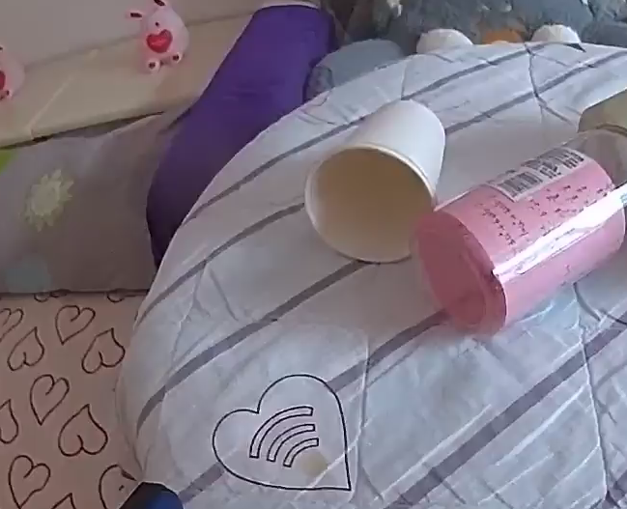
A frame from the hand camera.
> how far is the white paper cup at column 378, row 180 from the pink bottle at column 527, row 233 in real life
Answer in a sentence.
Between the pink bottle at column 527, row 233 and the white paper cup at column 378, row 180, the distance is 9 cm.
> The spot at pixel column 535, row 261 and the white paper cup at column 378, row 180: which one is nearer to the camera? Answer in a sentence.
Comparing the spot at pixel column 535, row 261 and the white paper cup at column 378, row 180, the smaller distance from the camera belongs to the spot at pixel column 535, row 261.
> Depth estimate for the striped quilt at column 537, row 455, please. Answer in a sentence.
The estimated depth of the striped quilt at column 537, row 455 from the camera is 23 cm.
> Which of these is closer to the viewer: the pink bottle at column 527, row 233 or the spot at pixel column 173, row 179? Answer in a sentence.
Measured from the camera, the closer of the pink bottle at column 527, row 233 and the spot at pixel column 173, row 179 is the pink bottle at column 527, row 233.
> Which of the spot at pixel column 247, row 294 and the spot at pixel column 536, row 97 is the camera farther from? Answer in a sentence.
From the camera's viewpoint, the farther of the spot at pixel column 247, row 294 and the spot at pixel column 536, row 97 is the spot at pixel column 536, row 97.
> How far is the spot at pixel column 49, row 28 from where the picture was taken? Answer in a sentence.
The camera's distance to the spot at pixel column 49, row 28 comes out to 143 cm.
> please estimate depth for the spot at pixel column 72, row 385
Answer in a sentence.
Measured from the camera, the spot at pixel column 72, row 385 is 89 cm away.
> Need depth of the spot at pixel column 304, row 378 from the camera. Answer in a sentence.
The depth of the spot at pixel column 304, row 378 is 29 cm.
